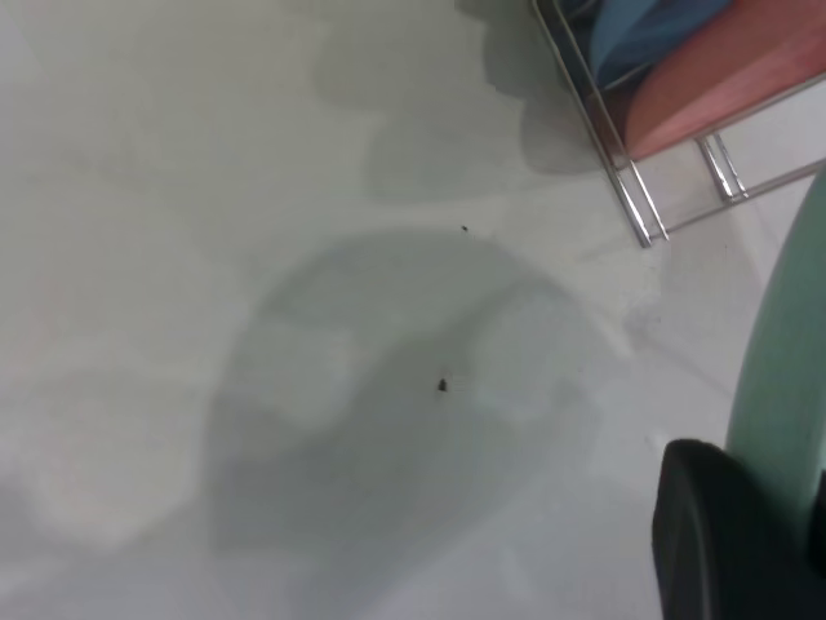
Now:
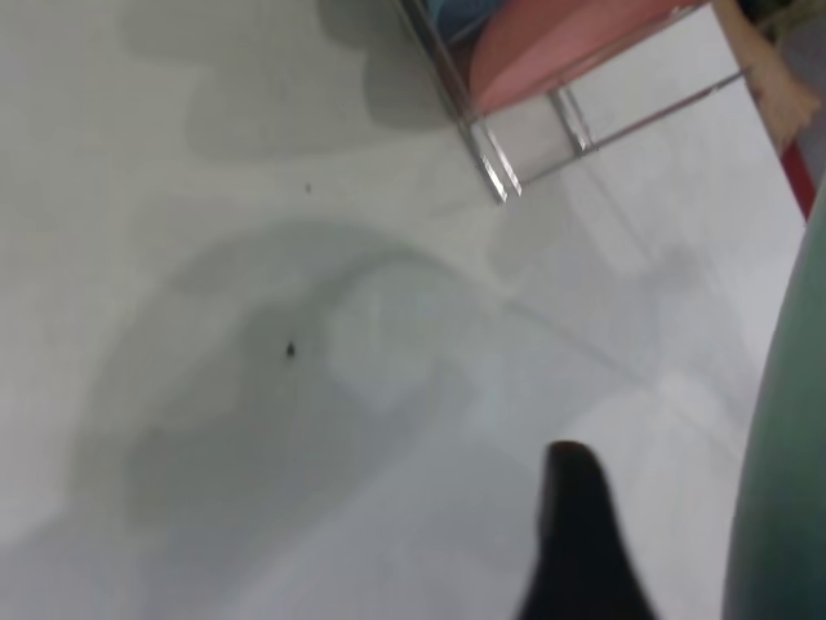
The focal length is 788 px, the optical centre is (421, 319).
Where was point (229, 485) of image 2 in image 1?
[381, 509]
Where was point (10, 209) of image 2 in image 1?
[207, 238]
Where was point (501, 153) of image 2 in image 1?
[649, 198]
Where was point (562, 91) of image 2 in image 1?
[710, 138]
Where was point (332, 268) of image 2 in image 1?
[483, 305]
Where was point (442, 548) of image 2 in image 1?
[578, 593]
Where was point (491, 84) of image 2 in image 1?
[649, 131]
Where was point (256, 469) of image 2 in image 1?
[406, 496]
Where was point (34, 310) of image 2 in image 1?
[222, 331]
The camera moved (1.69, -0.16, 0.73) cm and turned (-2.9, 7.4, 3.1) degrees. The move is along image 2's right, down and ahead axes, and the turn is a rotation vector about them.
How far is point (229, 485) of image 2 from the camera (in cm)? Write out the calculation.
In image 1: (381, 509)
Lens distortion: small
With the camera's turn undone = (381, 509) rotated by (2.9, -7.4, -3.1) degrees = (288, 474)
Shift in x = 288 - 229 = 59 px
Pixels from centre = 288 - 421 = -133 px
Depth = (focal length × move right - pixels from centre × move ahead) / shift = (788 × 1.69 - (-133) × 0.73) / 59 = (1331.72 - (-97.09)) / 59 = 1428.81 / 59 = 24.2 cm
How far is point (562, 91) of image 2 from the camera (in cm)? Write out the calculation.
In image 1: (710, 138)
Lens distortion: small
With the camera's turn undone = (710, 138) rotated by (2.9, -7.4, -3.1) degrees = (591, 91)
Shift in x = 591 - 562 = 29 px
Pixels from centre = 591 - 421 = 170 px
Depth = (focal length × move right - pixels from centre × move ahead) / shift = (788 × 1.69 - 170 × 0.73) / 29 = (1331.72 - 124.1) / 29 = 1207.62 / 29 = 41.6 cm
